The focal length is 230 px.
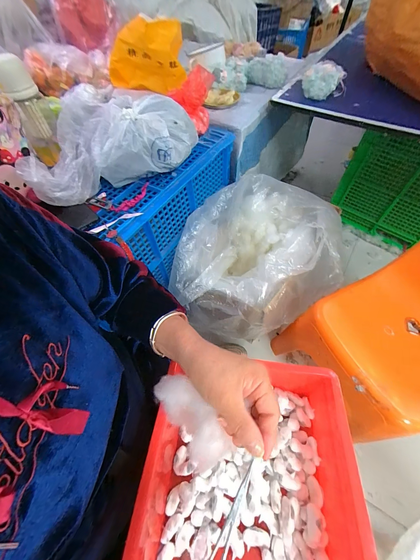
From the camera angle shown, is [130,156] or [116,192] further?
[116,192]

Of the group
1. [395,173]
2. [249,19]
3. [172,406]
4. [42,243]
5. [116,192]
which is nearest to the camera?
[42,243]

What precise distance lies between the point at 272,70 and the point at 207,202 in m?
0.561

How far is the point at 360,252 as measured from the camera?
1115mm

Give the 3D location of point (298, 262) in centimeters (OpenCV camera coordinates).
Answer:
(26.0, -5.3, 67.8)

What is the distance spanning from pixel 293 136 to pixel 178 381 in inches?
44.38

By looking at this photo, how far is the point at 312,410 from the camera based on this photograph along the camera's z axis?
0.363 meters

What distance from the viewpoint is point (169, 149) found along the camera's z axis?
1.629 feet

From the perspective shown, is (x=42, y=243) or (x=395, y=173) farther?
(x=395, y=173)

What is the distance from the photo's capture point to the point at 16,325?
0.671 ft

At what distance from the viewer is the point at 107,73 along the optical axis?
74.7cm

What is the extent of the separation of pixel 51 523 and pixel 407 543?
54.2 centimetres

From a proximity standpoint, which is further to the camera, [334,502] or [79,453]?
[334,502]

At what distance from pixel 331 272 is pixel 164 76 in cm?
75.3

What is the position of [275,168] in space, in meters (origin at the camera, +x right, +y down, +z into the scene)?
(0.330, -0.567, 1.170)

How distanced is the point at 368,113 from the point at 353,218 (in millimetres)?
518

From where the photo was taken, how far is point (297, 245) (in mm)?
682

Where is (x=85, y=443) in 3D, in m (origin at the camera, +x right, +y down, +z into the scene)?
(-0.139, 0.182, 0.258)

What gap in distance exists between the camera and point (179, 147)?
51.4 cm

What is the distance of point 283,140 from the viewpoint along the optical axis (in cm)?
103.7

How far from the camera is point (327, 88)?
72.8 cm

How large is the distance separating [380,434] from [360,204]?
943 mm

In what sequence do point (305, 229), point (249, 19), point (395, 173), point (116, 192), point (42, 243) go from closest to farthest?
point (42, 243) < point (116, 192) < point (305, 229) < point (395, 173) < point (249, 19)
